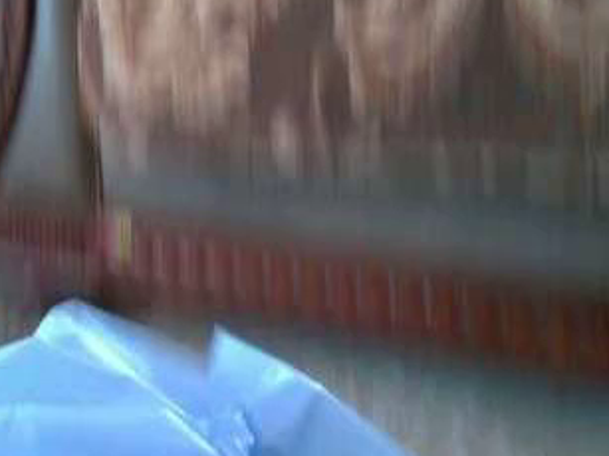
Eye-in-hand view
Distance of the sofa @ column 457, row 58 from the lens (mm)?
Looks like 628 millimeters.
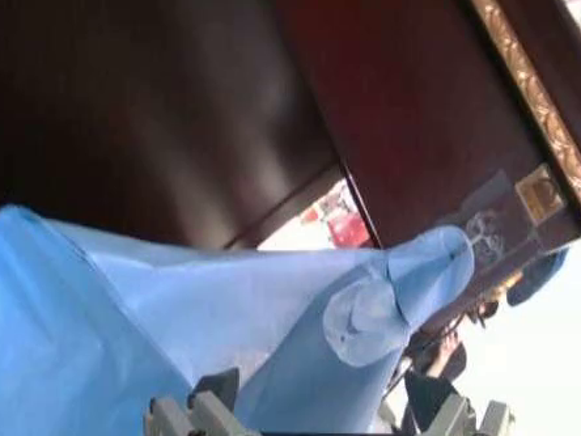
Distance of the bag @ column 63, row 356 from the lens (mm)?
Looks like 316 millimeters.
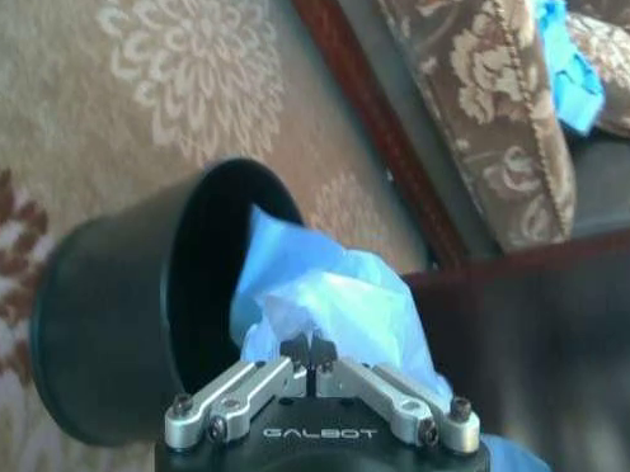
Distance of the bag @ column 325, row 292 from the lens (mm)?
Looks like 225 millimeters.
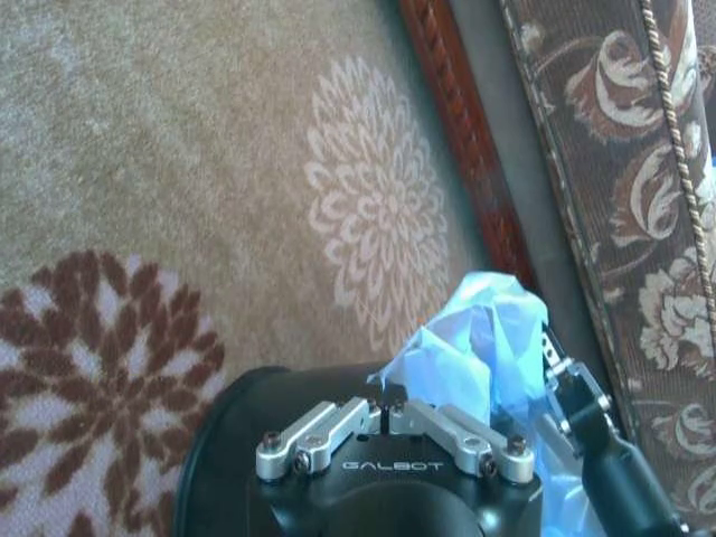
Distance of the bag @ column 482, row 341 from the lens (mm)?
Looks like 235 millimeters.
